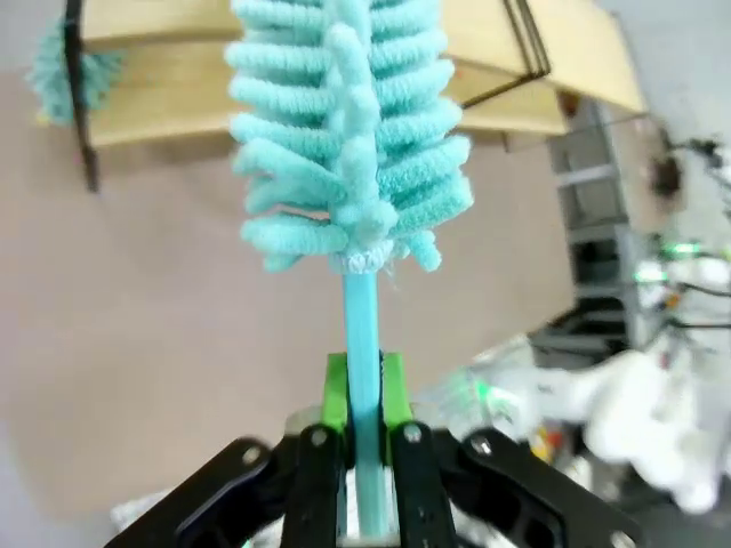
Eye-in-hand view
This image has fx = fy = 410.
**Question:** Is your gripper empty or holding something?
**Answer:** Holding something

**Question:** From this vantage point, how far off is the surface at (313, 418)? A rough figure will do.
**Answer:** 5 inches

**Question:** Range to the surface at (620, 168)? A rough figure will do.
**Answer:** 59 inches

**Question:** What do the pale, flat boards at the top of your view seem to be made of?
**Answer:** Light-coloured wood

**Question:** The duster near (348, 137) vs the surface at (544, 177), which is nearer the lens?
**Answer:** The duster near (348, 137)

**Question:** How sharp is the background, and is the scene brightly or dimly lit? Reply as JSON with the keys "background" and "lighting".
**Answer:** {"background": "blurry", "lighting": "bright"}

